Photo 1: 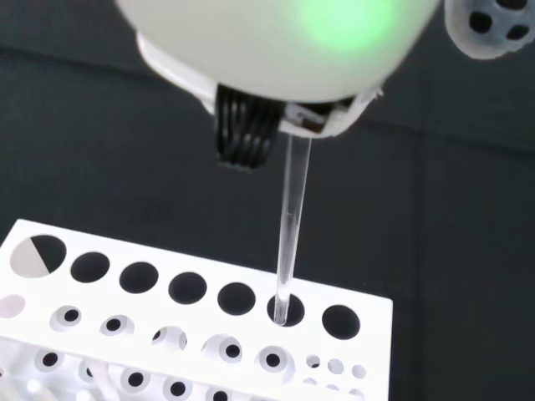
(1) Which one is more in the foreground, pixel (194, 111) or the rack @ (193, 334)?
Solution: Going with the rack @ (193, 334).
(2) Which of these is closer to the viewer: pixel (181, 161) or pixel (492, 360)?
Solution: Pixel (492, 360) is nearer the lens.
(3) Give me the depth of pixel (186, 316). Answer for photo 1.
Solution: Around 28.3 cm.
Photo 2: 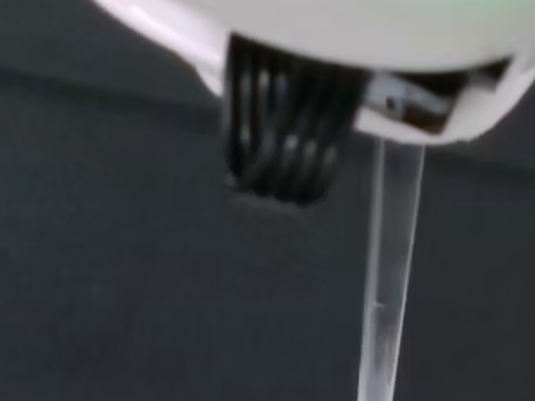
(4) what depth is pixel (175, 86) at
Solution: That's 56.6 cm.
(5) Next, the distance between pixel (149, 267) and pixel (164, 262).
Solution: It comes to 0.8 cm.
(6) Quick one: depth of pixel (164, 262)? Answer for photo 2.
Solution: 48.3 cm.
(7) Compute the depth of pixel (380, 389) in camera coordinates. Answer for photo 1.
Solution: About 26.8 cm from the camera.
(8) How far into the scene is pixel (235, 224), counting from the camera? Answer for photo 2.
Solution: The depth is 50.0 cm.
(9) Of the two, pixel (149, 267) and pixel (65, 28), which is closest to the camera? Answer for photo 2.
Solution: pixel (149, 267)
